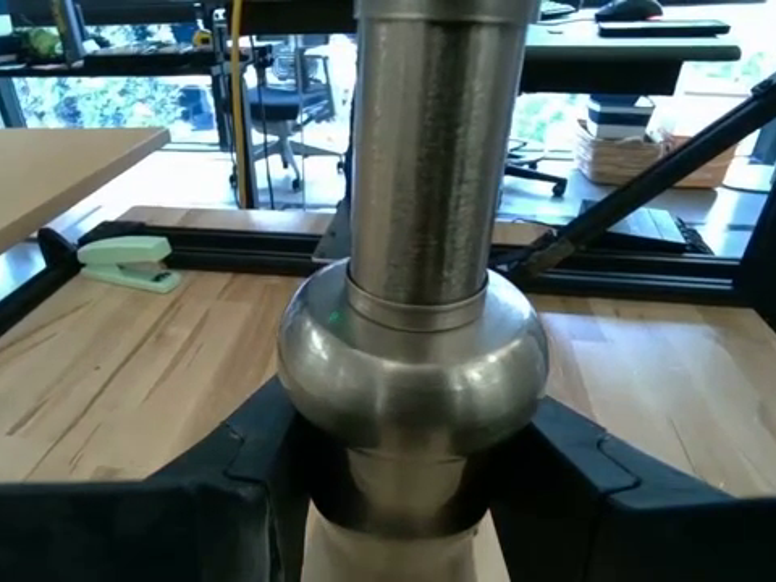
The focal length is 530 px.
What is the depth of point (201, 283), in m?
0.611
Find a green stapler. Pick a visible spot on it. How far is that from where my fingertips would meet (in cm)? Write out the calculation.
Where the fingertips would meet: pixel (383, 387), depth ≈ 11.0 cm
Green stapler: pixel (120, 259), depth ≈ 59.6 cm
Ahead = object depth - fingertip depth = 59.6 - 11.0 = 48.6 cm
Right of the fingertips ≈ -25.5 cm
Down from the fingertips ≈ -6.0 cm
Distance = √(ahead² + right² + down²) = √(48.6² + (-25.5)² + (-6.0)²) = 55.2 cm
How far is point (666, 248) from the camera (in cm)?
58.3
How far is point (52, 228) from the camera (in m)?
0.644
